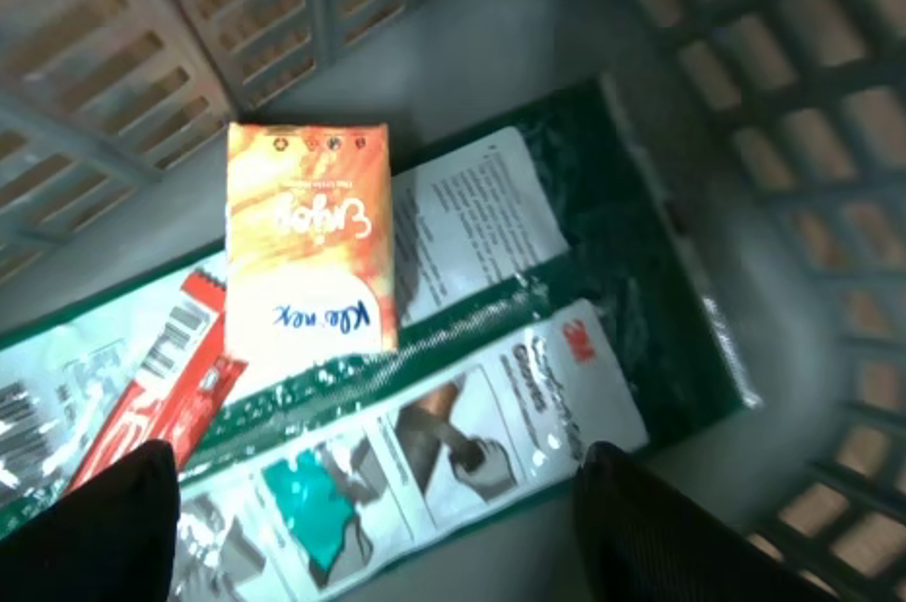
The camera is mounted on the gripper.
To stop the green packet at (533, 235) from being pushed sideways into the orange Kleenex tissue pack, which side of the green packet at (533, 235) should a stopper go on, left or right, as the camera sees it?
left
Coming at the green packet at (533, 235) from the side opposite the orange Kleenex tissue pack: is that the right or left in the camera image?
right
